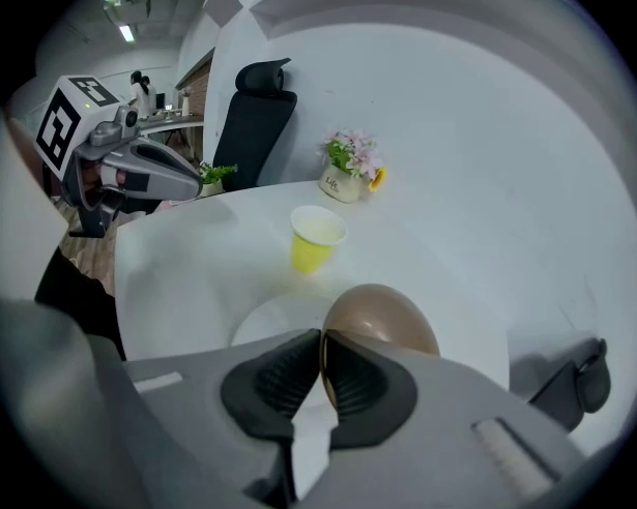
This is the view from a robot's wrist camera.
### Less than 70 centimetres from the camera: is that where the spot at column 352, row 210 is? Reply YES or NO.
YES

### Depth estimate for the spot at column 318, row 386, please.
13.1 centimetres

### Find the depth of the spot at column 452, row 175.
28.3 centimetres

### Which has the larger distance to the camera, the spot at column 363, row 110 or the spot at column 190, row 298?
The spot at column 363, row 110

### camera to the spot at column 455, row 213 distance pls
31.2 centimetres

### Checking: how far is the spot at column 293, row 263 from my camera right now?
22.1 centimetres

